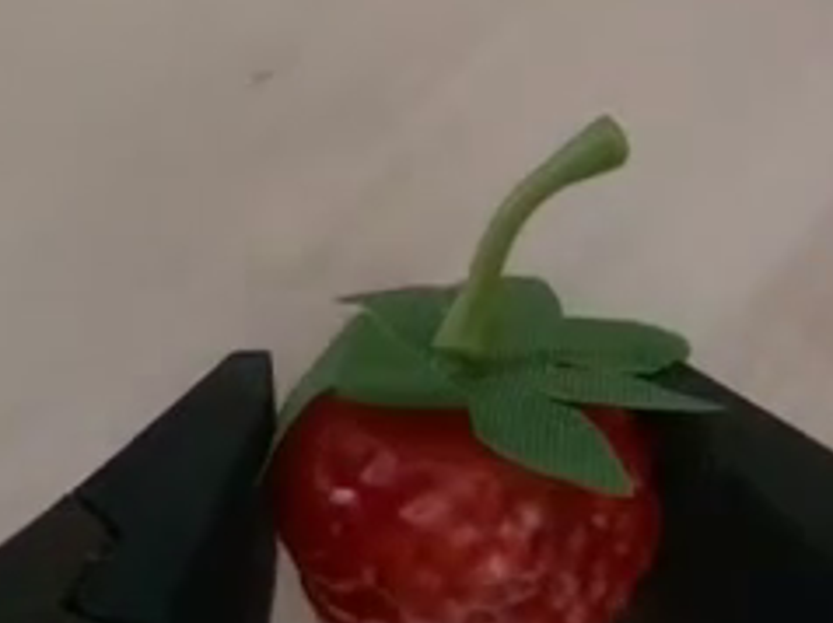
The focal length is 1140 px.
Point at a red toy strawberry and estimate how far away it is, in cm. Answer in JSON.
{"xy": [460, 467], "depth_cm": 8.5}
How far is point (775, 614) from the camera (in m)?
0.061
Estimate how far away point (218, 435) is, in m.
0.084
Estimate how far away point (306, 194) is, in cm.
12.8
